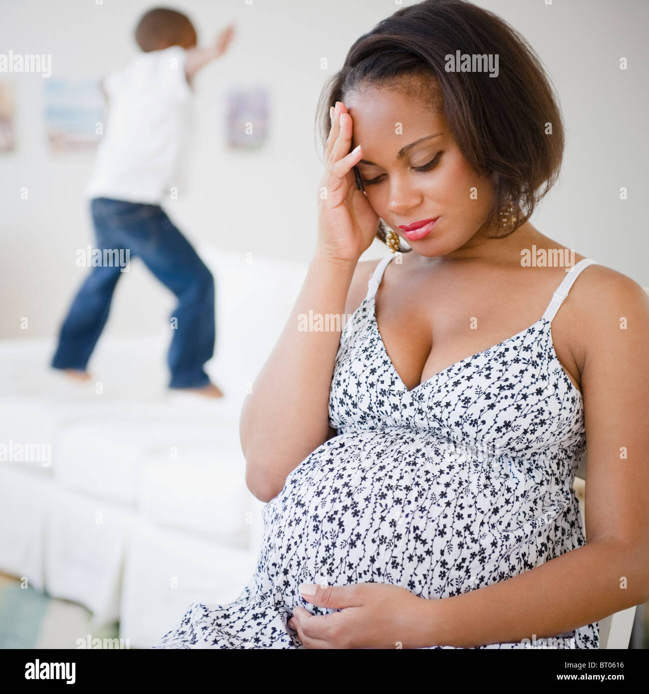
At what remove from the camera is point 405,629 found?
78cm

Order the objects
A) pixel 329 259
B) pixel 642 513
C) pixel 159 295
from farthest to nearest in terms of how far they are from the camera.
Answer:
pixel 159 295
pixel 329 259
pixel 642 513

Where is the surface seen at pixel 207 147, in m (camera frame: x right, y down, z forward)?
(-0.58, -0.99, 3.48)

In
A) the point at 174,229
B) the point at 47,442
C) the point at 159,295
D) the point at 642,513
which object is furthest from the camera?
the point at 159,295

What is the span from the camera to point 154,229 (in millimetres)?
3074

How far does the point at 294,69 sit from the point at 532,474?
275 centimetres

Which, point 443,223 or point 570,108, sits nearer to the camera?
point 443,223

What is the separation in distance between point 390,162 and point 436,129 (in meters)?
0.07

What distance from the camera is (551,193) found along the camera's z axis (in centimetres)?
245

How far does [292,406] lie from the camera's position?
998 millimetres

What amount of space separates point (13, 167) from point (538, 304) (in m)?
3.47

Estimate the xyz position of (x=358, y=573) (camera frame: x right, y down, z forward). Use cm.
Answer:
(4, 28, 86)

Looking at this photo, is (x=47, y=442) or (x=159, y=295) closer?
(x=47, y=442)

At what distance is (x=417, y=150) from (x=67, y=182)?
320cm

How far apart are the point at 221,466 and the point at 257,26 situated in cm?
229

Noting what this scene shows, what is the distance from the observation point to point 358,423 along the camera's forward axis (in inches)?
39.3

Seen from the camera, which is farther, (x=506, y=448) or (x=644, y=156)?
(x=644, y=156)

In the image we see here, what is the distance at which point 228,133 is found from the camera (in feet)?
11.3

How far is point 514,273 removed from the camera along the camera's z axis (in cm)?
99

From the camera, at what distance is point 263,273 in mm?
2352

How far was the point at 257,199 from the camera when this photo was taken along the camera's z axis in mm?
3400

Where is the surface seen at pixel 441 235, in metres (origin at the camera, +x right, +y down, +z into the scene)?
(0.16, -0.15, 0.96)

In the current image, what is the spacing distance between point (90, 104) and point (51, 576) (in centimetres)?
243
